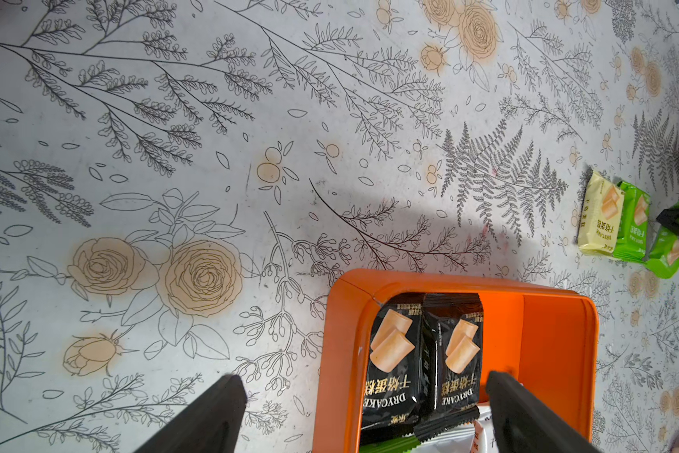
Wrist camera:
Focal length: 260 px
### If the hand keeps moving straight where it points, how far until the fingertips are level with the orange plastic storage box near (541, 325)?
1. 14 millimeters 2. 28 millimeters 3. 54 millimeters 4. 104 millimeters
4

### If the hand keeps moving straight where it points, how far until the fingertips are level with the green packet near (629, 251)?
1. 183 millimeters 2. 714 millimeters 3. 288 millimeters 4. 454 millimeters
1

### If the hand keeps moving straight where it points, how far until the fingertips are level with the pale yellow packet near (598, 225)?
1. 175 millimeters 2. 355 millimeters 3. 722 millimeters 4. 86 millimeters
1

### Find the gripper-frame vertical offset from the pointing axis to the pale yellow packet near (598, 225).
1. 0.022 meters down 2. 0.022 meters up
1

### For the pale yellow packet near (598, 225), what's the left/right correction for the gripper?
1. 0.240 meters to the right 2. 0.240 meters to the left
1

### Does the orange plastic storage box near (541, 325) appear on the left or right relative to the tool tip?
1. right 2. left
1

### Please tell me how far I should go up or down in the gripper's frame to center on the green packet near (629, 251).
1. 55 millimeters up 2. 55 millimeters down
2

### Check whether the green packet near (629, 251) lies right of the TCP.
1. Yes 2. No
1

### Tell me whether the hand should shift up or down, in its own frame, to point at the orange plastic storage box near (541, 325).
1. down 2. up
1

